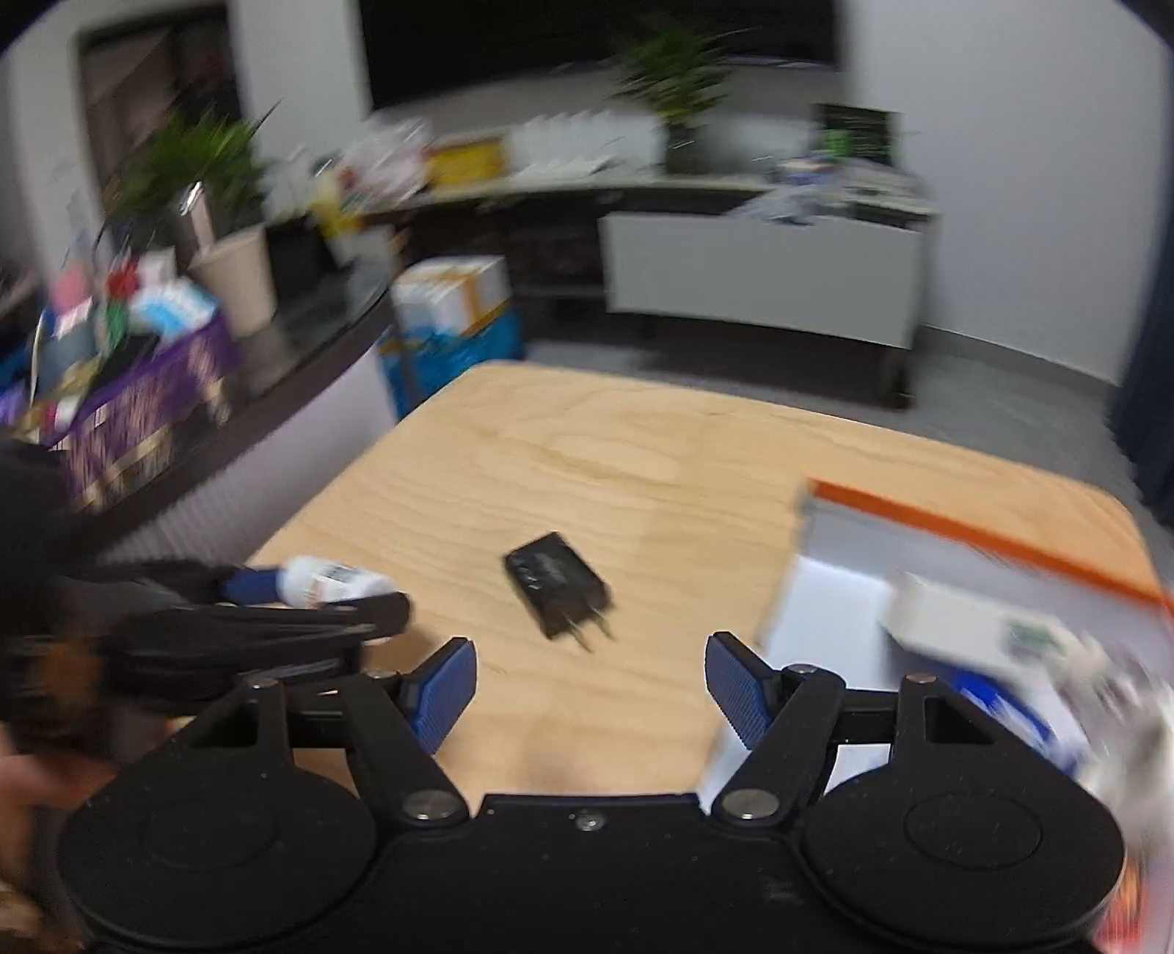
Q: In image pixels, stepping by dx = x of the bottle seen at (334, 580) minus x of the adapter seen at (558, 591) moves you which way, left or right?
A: left
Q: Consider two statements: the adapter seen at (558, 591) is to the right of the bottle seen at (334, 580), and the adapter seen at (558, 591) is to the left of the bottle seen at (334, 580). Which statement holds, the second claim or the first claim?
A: the first claim
